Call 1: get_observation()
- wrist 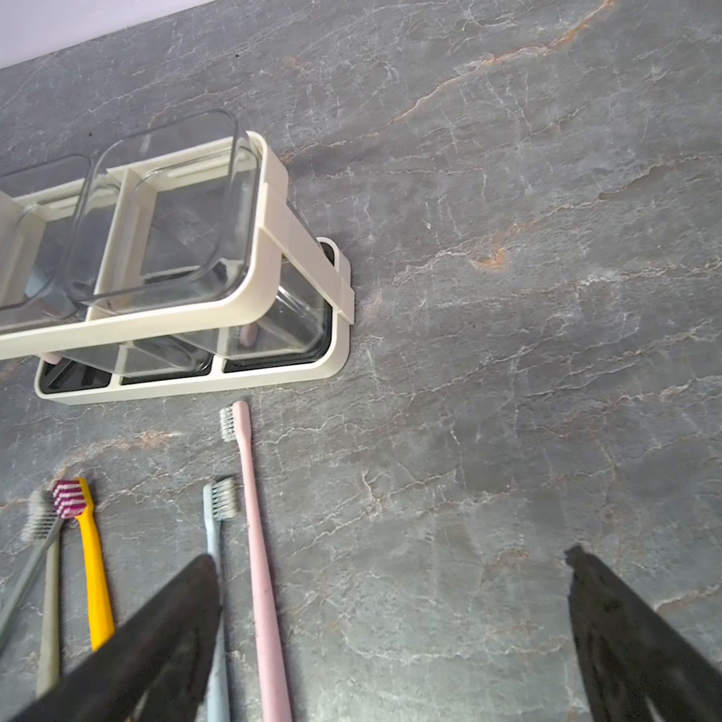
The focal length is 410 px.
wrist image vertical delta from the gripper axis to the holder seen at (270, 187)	up 69 mm
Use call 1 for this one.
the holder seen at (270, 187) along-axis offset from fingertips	119 mm
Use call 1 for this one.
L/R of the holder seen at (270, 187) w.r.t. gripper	left
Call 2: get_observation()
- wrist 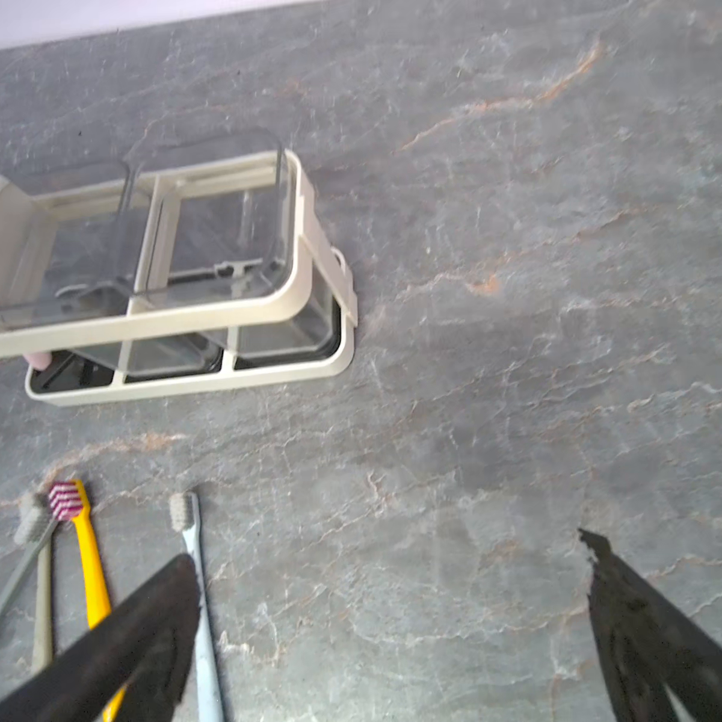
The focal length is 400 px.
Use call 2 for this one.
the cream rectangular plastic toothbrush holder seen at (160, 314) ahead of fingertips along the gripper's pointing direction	104 mm
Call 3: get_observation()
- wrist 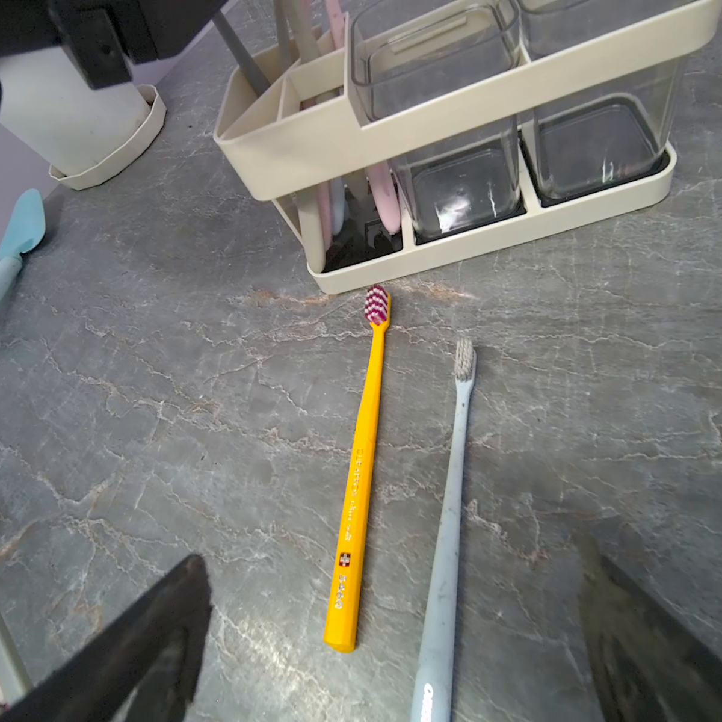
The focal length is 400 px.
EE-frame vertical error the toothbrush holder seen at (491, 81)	up 107 mm
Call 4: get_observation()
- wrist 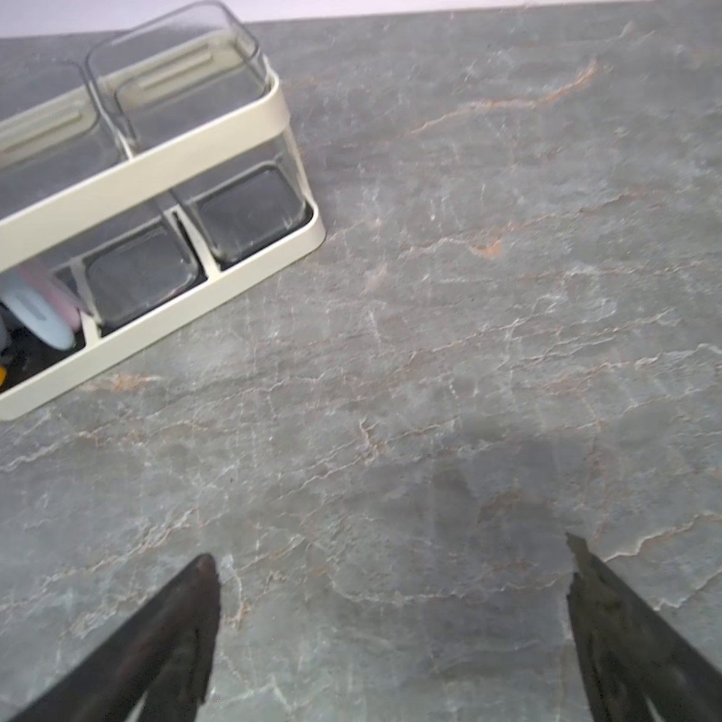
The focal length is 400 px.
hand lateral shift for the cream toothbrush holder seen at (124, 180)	left 126 mm
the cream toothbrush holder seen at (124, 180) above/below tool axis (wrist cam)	up 70 mm
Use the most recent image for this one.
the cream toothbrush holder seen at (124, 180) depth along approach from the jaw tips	138 mm
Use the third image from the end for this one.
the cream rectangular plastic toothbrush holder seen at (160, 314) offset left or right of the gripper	left 104 mm
